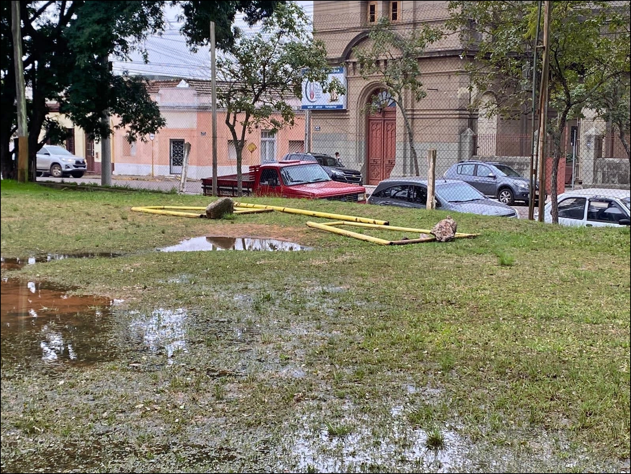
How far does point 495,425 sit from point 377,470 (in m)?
0.83

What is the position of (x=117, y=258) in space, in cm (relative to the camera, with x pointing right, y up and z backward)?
(-211, -23, -800)

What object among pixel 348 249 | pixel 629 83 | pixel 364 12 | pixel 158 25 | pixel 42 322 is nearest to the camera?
pixel 42 322

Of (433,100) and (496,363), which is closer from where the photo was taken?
(496,363)

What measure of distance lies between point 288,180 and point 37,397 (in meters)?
12.9

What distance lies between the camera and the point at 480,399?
407 centimetres

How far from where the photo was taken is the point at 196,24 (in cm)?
734

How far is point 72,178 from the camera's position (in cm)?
3130

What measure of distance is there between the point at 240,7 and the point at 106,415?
7.06 meters

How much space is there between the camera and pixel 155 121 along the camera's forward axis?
57.5 ft

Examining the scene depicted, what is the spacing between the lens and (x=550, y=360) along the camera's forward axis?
468 cm

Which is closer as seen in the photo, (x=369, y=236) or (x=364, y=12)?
(x=364, y=12)

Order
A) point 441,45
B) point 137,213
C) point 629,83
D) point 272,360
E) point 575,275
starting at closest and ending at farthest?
point 629,83 → point 272,360 → point 575,275 → point 137,213 → point 441,45

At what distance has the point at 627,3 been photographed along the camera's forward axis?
612 centimetres

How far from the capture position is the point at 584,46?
11820mm

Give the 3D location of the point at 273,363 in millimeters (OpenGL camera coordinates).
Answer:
(-266, -799, -4719)

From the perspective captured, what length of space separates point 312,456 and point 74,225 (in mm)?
1504

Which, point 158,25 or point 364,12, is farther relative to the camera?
point 364,12

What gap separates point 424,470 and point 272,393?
1231 millimetres

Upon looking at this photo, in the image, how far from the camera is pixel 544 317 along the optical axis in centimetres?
573

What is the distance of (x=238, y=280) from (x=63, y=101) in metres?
9.85

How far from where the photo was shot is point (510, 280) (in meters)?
7.26

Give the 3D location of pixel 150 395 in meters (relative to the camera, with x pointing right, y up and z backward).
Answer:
(-0.88, -0.85, -4.00)
